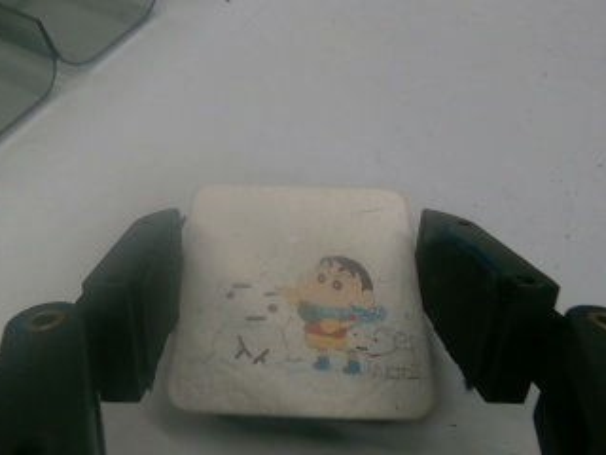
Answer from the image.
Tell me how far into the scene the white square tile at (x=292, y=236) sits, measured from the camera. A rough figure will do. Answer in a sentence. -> Relative to the camera, the white square tile at (x=292, y=236) sits at a depth of 0.09 m.
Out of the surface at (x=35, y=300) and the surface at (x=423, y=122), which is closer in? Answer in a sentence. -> Of the surface at (x=35, y=300) and the surface at (x=423, y=122), the lower depth value goes to the surface at (x=35, y=300).
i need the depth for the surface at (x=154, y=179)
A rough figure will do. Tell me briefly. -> The scene depth at the surface at (x=154, y=179) is 0.13 m.
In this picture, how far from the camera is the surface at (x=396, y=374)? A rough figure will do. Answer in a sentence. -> The surface at (x=396, y=374) appears at a camera distance of 0.08 m.
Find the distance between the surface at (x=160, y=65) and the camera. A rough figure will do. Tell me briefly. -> The surface at (x=160, y=65) sits 0.16 m from the camera.
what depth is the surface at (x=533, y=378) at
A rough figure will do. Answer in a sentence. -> The photo places the surface at (x=533, y=378) at a depth of 0.07 m.
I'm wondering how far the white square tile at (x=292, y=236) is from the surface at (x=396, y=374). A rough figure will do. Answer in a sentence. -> distance from the surface at (x=396, y=374) to the white square tile at (x=292, y=236) is roughly 0.04 m
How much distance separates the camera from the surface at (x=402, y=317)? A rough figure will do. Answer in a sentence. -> The camera sees the surface at (x=402, y=317) at a depth of 0.09 m.
